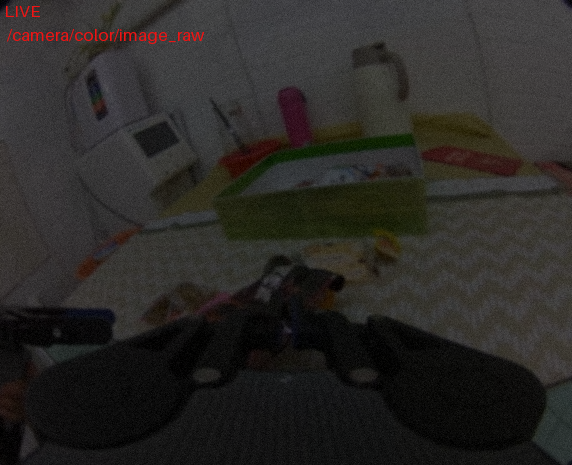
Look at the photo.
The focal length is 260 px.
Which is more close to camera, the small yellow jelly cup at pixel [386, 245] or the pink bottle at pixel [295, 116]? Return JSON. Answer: {"estimate": "small yellow jelly cup"}
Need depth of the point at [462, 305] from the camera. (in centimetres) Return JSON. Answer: {"estimate_cm": 17.7}
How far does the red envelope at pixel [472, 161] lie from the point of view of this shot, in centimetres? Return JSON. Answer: {"estimate_cm": 40.0}
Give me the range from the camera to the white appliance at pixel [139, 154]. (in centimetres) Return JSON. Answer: {"estimate_cm": 68.1}
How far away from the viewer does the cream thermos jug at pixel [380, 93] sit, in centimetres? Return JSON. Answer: {"estimate_cm": 51.1}
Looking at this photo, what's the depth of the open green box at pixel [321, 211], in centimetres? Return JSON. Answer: {"estimate_cm": 30.6}
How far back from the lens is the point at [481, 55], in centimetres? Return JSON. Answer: {"estimate_cm": 43.9}
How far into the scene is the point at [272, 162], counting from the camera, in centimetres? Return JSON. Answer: {"estimate_cm": 52.0}
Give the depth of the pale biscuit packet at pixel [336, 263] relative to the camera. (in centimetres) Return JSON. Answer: {"estimate_cm": 25.7}
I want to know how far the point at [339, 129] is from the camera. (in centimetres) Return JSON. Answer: {"estimate_cm": 69.7}
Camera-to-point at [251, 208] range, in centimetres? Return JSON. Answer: {"estimate_cm": 34.3}
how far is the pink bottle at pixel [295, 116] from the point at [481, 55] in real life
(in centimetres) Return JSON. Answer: {"estimate_cm": 55.5}
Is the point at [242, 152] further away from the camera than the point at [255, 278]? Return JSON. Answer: {"estimate": true}
